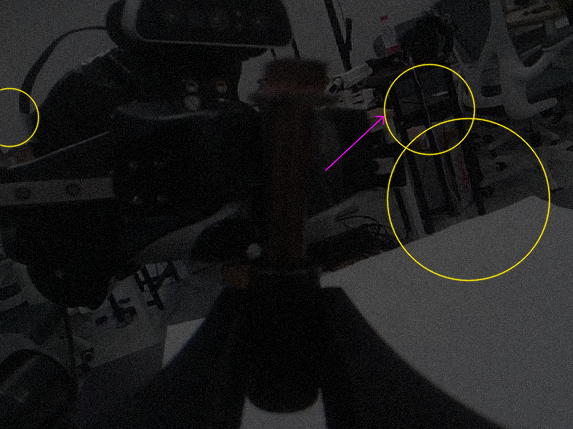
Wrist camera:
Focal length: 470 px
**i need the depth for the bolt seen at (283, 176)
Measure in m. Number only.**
0.10

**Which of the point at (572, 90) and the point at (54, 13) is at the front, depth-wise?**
point at (572, 90)

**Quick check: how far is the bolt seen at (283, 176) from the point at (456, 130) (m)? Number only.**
2.36

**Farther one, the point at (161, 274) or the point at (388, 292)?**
point at (161, 274)

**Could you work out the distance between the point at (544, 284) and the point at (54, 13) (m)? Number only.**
3.94

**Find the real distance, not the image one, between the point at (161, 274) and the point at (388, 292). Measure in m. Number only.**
2.29

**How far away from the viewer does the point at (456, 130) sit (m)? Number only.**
2.28

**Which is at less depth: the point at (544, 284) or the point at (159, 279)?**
point at (544, 284)

